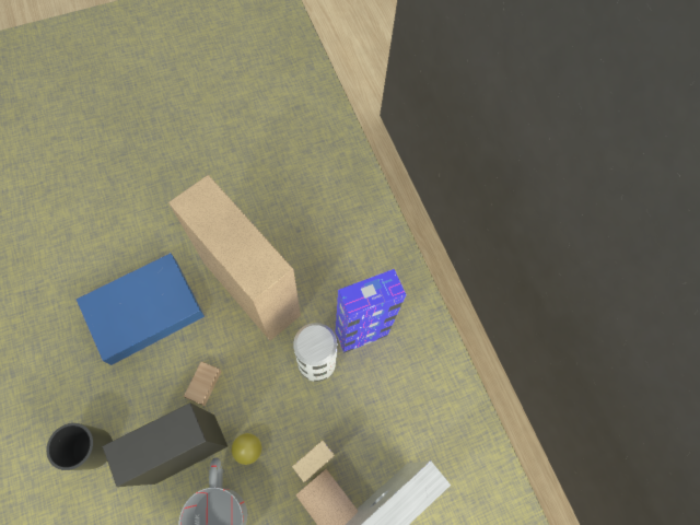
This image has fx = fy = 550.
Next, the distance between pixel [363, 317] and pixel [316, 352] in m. about 0.075 metres
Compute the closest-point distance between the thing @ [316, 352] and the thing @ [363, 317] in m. about 0.015 metres
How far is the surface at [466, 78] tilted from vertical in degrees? about 0°
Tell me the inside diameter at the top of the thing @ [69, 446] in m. about 0.049 metres
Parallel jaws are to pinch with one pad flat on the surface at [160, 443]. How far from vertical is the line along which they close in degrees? about 0°
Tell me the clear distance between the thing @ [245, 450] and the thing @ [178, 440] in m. about 0.008 metres
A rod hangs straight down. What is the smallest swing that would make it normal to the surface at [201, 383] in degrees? about 0°
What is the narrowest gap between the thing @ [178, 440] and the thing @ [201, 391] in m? about 0.017 metres
